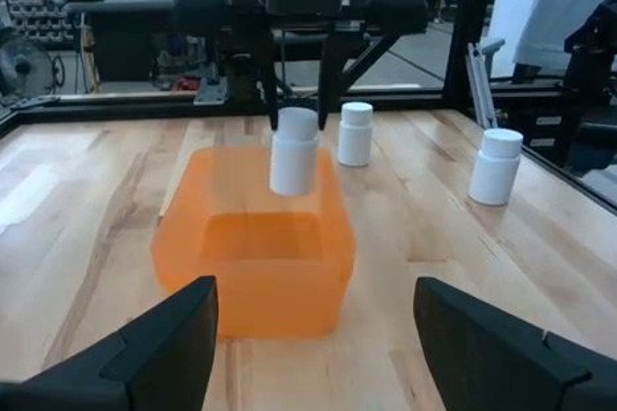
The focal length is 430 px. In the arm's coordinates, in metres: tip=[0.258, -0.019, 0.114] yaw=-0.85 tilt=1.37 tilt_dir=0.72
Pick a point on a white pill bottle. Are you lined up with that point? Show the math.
White pill bottle: at (295, 150)
Spot straight below the gripper: below the picture
Offset right in the picture: about 0.003 m
Offset up in the picture: about 0.258 m
Picture right, in the arm's axes = (cos(yaw), sin(yaw)) = (cos(-0.85), sin(-0.85)) = (0.660, -0.751)
Picture up, in the arm's axes = (-sin(yaw), cos(yaw)) = (0.751, 0.660)
Move = offset right * picture right + offset up * picture up = 0.003 * (0.660, -0.751) + 0.258 * (0.751, 0.660) = (0.196, 0.168) m
Target = tip + move = (0.258, -0.019) + (0.196, 0.168) = (0.454, 0.149) m
Distance to move = sqrt(0.196^2 + 0.168^2) = 0.258 m
Lined up (within 0.02 m)? 0.258 >= 0.02, so no
